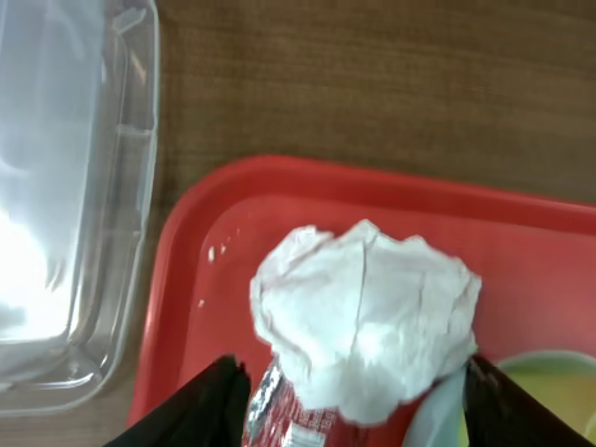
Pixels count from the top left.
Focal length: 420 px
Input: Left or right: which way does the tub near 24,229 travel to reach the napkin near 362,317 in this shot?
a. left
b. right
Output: b.
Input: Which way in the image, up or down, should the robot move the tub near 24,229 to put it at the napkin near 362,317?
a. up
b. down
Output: b.
